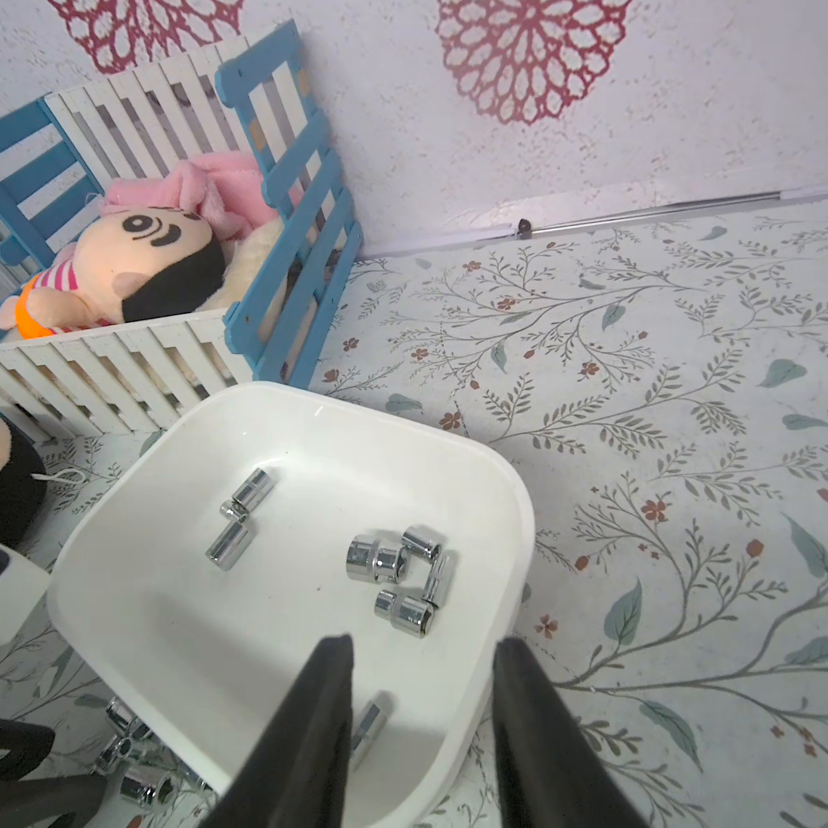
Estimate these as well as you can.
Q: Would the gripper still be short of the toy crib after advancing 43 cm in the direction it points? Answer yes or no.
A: No.
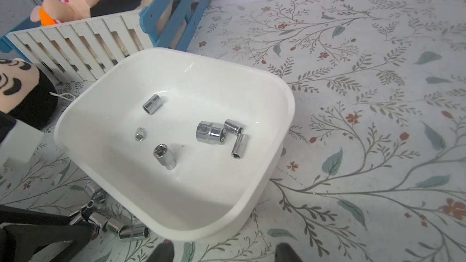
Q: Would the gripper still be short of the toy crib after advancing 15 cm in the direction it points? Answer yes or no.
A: Yes.
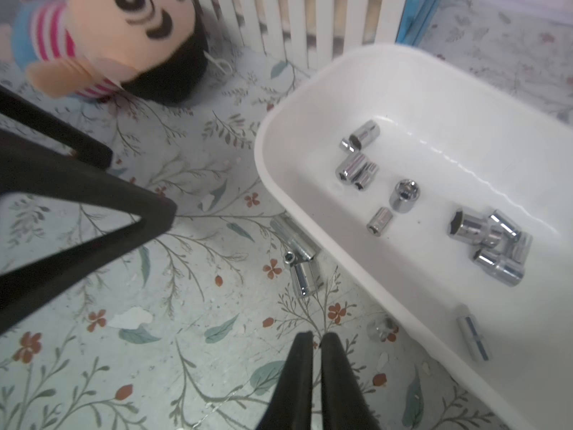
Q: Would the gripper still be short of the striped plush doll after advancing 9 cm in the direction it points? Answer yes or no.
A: Yes.
